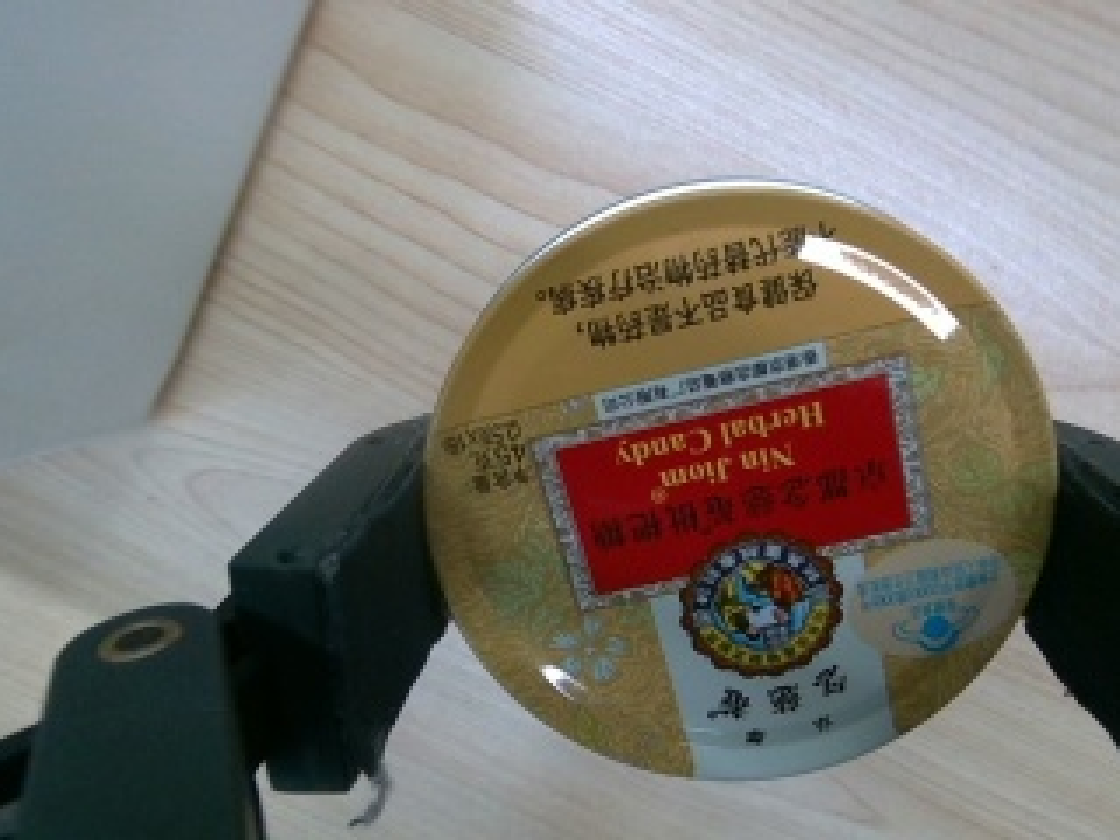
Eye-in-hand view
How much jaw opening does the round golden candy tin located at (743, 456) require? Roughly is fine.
Maybe 65mm.

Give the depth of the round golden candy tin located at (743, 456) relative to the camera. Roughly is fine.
It's 77mm away.

